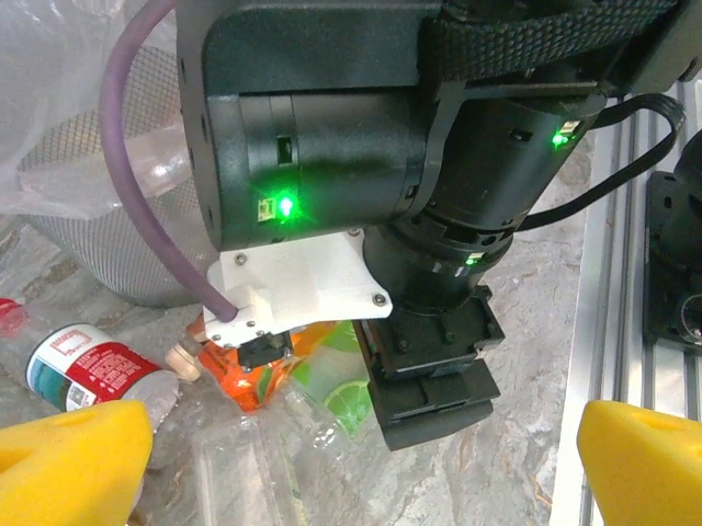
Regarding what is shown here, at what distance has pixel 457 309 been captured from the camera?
0.656 ft

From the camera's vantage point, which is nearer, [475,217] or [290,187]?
[290,187]

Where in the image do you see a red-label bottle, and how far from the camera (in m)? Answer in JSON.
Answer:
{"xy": [88, 373], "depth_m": 0.305}

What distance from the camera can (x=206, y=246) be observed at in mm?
357

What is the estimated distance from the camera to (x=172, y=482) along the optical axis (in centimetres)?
31.7

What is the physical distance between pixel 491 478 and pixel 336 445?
4.48 inches

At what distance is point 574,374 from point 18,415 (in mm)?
459

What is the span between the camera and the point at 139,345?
1.266ft

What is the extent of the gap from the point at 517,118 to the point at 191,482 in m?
0.328

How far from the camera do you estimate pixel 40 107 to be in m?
0.202

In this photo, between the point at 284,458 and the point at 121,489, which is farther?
the point at 284,458

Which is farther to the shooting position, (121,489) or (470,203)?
(470,203)

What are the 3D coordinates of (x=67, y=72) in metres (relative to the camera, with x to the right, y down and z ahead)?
(-0.131, -0.087, 0.193)

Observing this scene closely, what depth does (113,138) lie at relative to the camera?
130 millimetres

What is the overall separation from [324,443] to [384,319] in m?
0.178

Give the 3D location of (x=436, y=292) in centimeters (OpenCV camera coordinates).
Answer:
(3.3, 1.2, 18.1)

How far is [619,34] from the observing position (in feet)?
0.314

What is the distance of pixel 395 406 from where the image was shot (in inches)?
7.28
